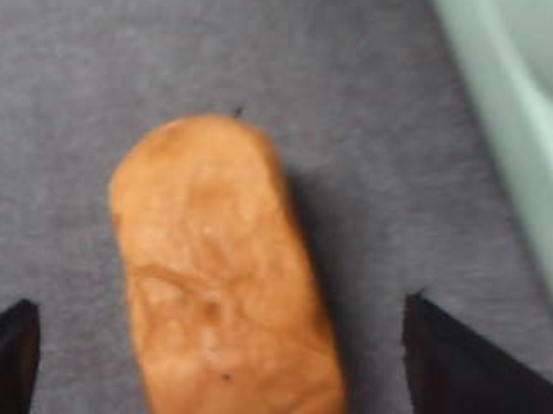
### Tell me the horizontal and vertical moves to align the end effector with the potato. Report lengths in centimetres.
0.2 cm to the right, 3.4 cm down

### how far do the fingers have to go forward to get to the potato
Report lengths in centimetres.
4.7 cm

